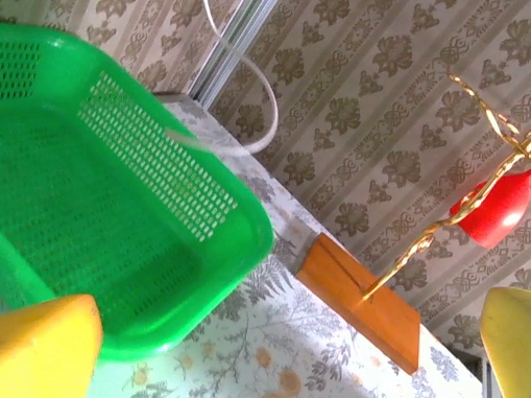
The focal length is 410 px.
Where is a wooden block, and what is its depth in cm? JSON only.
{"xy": [384, 319], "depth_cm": 59.3}
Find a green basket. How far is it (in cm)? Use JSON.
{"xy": [73, 196], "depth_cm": 44.0}
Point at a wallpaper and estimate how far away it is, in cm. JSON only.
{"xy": [381, 144], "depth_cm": 72.1}
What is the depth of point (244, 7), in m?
0.75
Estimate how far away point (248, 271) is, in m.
0.38
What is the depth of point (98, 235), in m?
0.42
